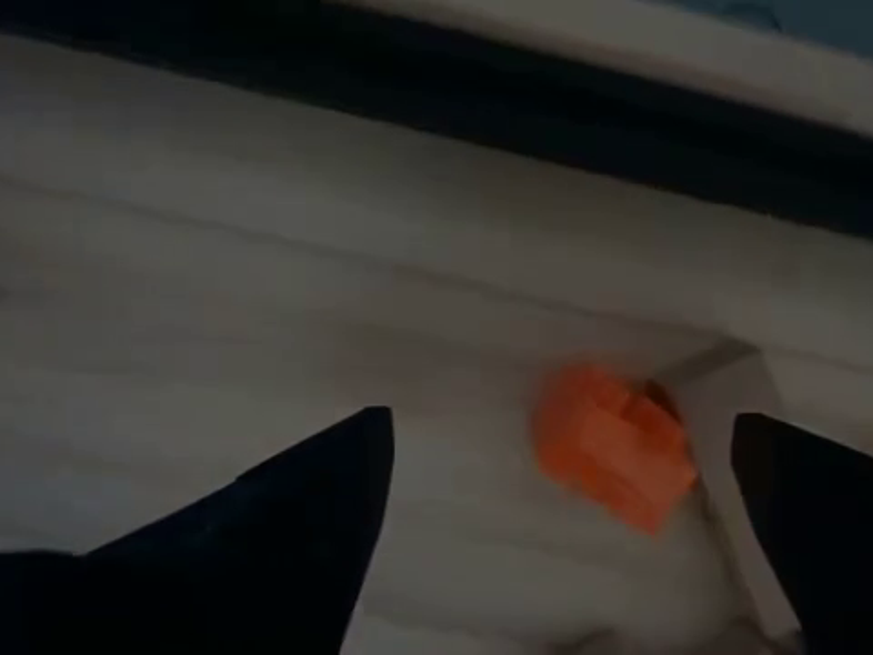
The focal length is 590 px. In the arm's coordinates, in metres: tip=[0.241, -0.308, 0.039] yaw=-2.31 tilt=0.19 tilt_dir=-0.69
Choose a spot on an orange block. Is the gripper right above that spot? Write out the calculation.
Orange block: at (608, 435)
Where the gripper would land: (558, 382)
Gap right in the image ≈ 0.010 m
Gap up in the image ≈ -0.008 m
Image right, in the arm's axes = (cos(yaw), sin(yaw)) = (cos(-2.31), sin(-2.31)) = (-0.674, -0.739)
Image up, in the arm's axes = (-sin(yaw), cos(yaw)) = (0.739, -0.674)
Move = gap right * image right + gap up * image up = 0.010 * (-0.674, -0.739) + (-0.008) * (0.739, -0.674) = (-0.013, -0.002) m
New position = tip + move = (0.241, -0.308) + (-0.013, -0.002) = (0.228, -0.310) m
Length of the move = sqrt((-0.013)^2 + (-0.002)^2) = 0.013 m
Lined up (within 0.02 m)? 0.013 < 0.02, so yes
